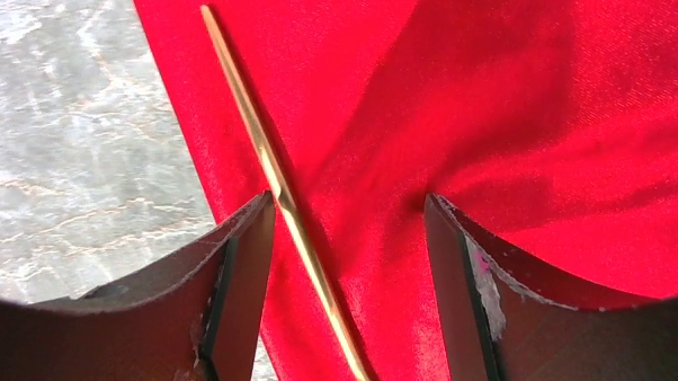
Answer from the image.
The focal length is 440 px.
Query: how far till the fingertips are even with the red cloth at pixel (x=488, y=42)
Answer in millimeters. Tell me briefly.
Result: The red cloth at pixel (x=488, y=42) is 31 millimeters ahead.
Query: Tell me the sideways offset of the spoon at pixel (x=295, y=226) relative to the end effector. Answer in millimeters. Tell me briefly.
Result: Best guess: 20 millimeters left.
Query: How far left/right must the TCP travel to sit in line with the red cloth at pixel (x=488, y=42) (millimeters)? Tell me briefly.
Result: 43 millimeters right, approximately.
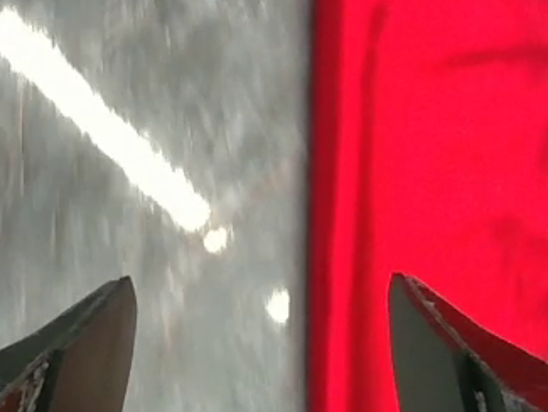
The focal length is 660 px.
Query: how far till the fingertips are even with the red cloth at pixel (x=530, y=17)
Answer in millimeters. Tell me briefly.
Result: The red cloth at pixel (x=530, y=17) is 161 millimeters ahead.
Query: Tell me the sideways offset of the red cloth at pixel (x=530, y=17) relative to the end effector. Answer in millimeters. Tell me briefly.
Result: Best guess: 114 millimeters right.
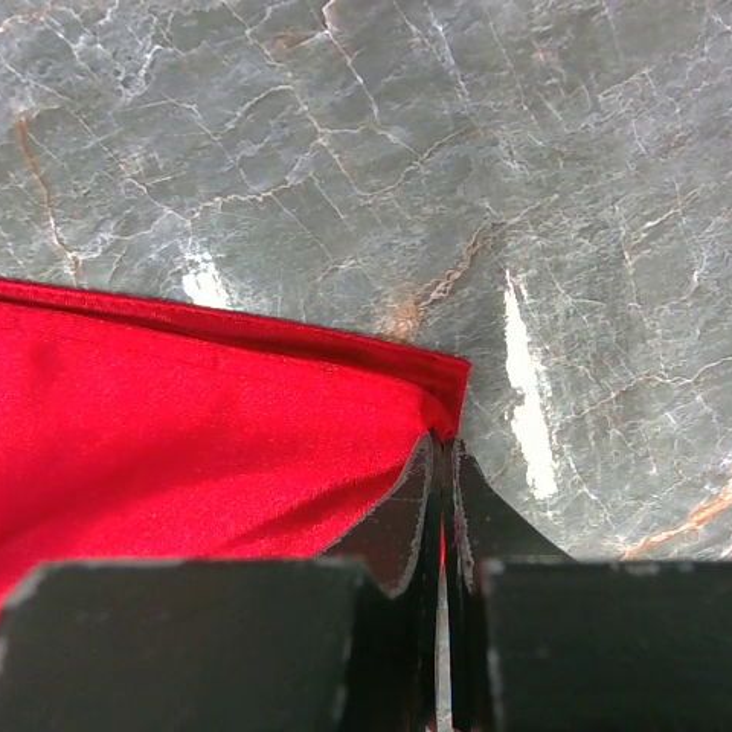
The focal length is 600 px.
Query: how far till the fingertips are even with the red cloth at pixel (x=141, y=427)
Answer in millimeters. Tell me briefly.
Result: The red cloth at pixel (x=141, y=427) is 12 millimeters ahead.
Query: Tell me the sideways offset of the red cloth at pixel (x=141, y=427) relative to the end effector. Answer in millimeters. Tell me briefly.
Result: Best guess: 83 millimeters left.
